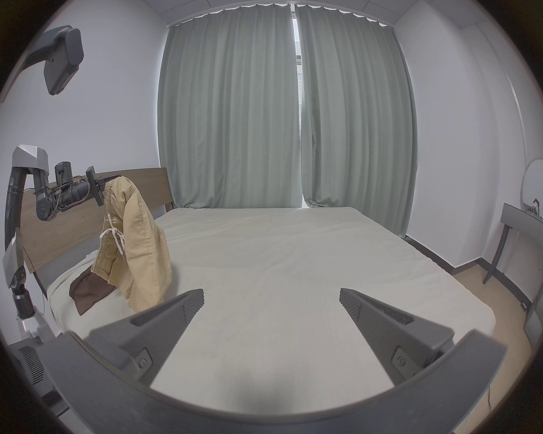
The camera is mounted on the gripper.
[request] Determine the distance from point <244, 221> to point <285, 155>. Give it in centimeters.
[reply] ~73.6cm
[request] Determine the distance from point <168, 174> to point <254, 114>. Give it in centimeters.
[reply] ~109.2cm
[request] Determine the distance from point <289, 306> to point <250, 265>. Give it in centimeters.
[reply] ~24.4cm
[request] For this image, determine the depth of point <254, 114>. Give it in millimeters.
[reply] I'd say 1185mm.
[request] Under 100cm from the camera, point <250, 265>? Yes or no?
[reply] yes
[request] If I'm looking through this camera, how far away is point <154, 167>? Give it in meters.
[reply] Roughly 1.265m from the viewpoint.
